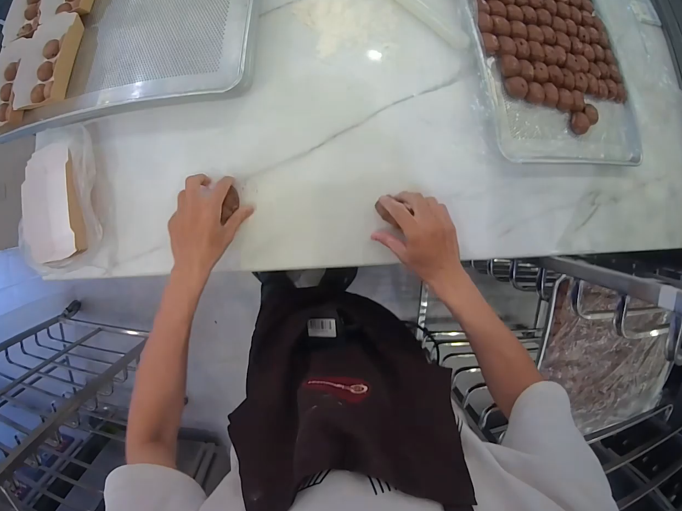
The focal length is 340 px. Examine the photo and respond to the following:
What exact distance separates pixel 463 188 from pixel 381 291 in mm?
904

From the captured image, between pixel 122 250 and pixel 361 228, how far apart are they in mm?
392

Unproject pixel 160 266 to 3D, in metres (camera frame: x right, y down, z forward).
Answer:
(-0.301, 0.016, 0.507)

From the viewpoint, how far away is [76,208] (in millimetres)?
389

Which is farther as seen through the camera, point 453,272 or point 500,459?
point 453,272

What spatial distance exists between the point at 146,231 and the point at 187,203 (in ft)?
0.464

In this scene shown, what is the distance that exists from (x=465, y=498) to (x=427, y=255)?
0.300m

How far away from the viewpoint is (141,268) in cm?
49.6

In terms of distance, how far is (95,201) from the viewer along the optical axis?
43.0 cm

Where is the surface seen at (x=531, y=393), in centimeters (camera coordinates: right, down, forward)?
(22.3, 15.7, 32.3)

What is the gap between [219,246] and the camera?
17.08 inches

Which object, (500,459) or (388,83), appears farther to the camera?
(388,83)

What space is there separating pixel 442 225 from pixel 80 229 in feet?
1.730

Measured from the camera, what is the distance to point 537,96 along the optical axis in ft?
1.516

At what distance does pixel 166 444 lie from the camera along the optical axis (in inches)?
12.67

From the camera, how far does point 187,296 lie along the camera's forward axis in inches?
14.96

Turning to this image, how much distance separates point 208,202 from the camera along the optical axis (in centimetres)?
42.0

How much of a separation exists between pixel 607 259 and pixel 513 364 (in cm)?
97.4

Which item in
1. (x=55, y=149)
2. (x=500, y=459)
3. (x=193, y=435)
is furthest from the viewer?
(x=193, y=435)

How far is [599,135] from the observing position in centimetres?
48.7

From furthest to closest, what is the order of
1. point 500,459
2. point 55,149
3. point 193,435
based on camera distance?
point 193,435
point 55,149
point 500,459

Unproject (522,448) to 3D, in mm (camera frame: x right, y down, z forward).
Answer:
(166, 173, 237)
